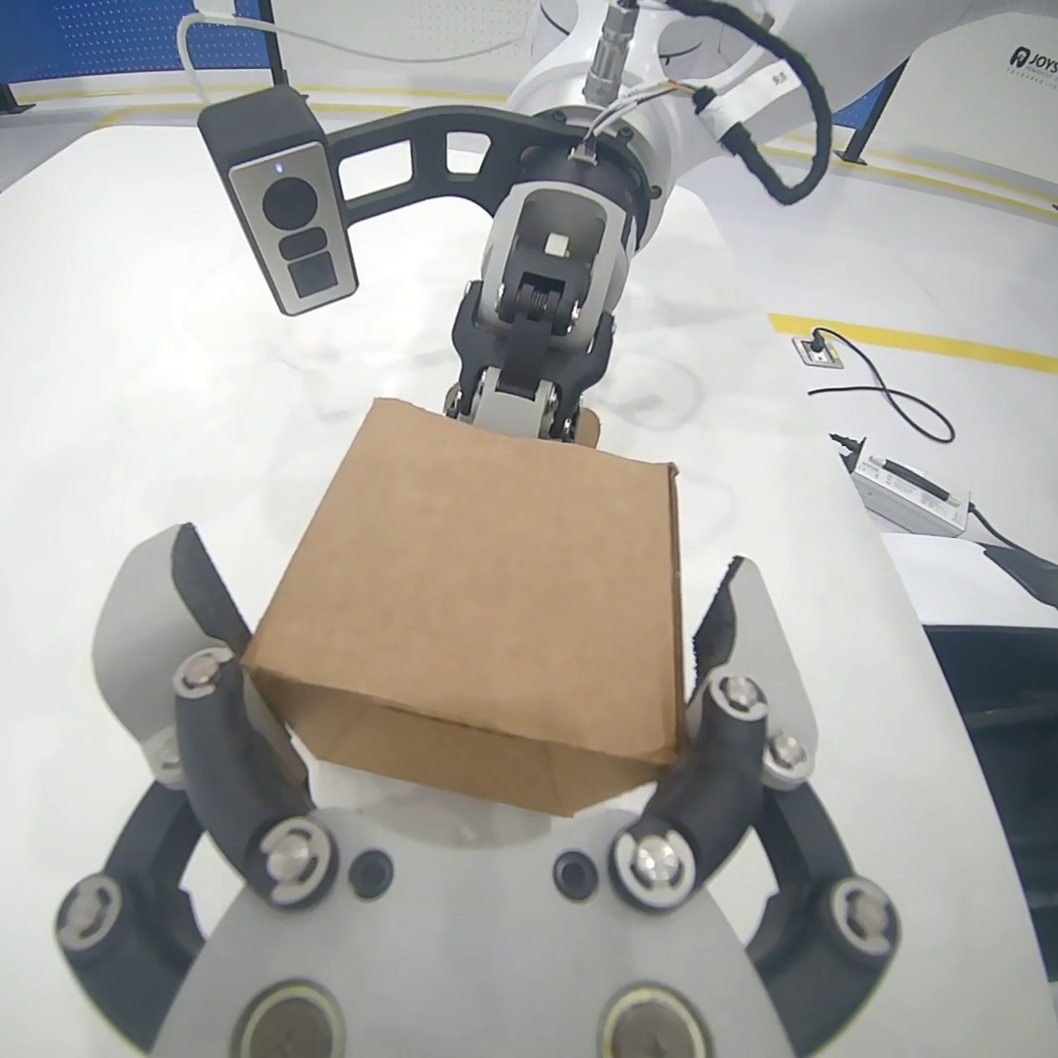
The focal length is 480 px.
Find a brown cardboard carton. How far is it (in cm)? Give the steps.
Position in the image: (471, 622)
Edges: (289, 563), (680, 657)
Span in the image = sqrt((680 - 289)^2 + (657 - 563)^2) = 402 px
True span ≈ 7.9 cm
Distance from the camera = focal length * true span / span in the image = 480 * 7.9 / 402 = 9.4 cm
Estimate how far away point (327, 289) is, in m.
0.184
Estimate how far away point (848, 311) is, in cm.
146.9
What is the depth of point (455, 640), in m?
0.091
